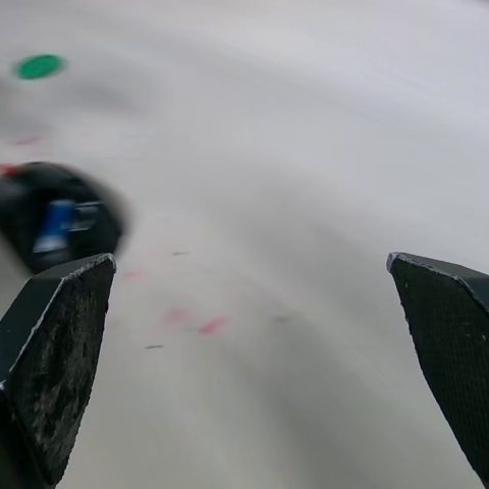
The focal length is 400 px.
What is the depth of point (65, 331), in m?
0.070
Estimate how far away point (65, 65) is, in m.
0.409
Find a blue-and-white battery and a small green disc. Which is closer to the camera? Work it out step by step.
Blue-and-white battery: pixel (57, 224), depth ≈ 20.9 cm
Small green disc: pixel (46, 65), depth ≈ 41.4 cm
Depths: 20.9 < 41.4
Closer to the camera: blue-and-white battery
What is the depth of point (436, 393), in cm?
8.0
